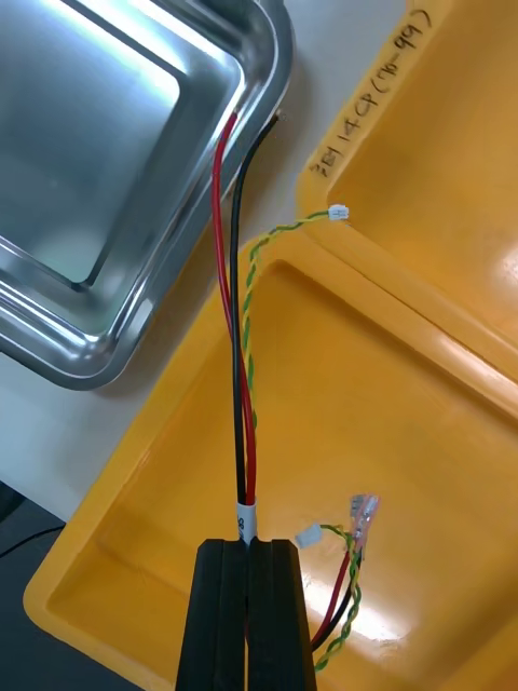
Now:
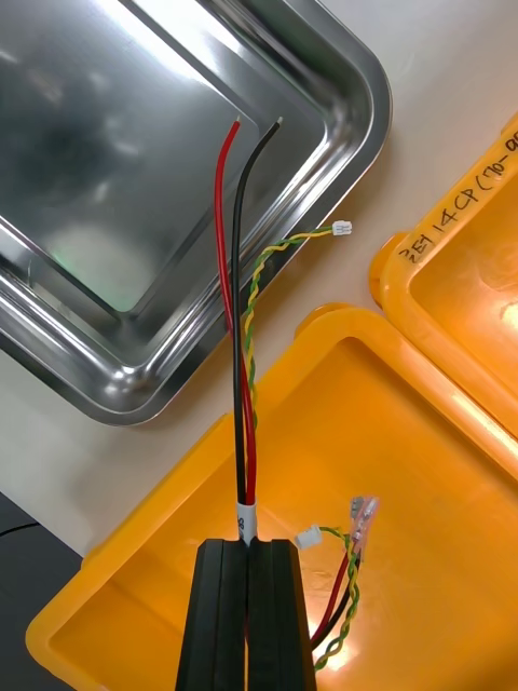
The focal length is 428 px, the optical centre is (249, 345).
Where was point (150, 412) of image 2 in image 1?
[113, 373]
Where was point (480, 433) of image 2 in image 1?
[423, 342]
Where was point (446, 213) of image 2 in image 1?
[348, 122]
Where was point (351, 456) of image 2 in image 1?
[319, 396]
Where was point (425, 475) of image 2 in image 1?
[396, 406]
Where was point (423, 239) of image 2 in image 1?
[331, 151]
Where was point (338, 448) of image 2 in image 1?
[305, 389]
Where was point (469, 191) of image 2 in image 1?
[368, 96]
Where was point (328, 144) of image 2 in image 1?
[246, 84]
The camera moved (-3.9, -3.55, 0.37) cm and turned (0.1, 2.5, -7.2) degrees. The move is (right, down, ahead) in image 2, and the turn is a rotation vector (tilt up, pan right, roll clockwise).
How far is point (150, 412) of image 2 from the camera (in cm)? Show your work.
Same point in image 1: (113, 373)
Lens distortion: small
Without the rotation = (113, 373) rotated by (-0.1, -2.5, 7.2) degrees = (90, 355)
Shift in x = 90 − 150 = -60 px
Pixels from centre = 90 − 249 = -159 px
Depth = (focal length × move right − pixels from centre × move ahead) / shift = (428 × (-3.9) − (-159) × 0.37) / (-60) = (-1669.2 − (-58.83)) / (-60) = -1610.37 / (-60) = 26.8 cm
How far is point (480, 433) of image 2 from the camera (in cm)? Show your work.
Same point in image 1: (423, 342)
Lens distortion: small
Without the rotation = (423, 342) rotated by (-0.1, -2.5, 7.2) degrees = (401, 363)
Shift in x = 401 − 480 = -79 px
Pixels from centre = 401 − 249 = 152 px
Depth = (focal length × move right − pixels from centre × move ahead) / shift = (428 × (-3.9) − 152 × 0.37) / (-79) = (-1669.2 − 56.24) / (-79) = -1725.44 / (-79) = 21.8 cm
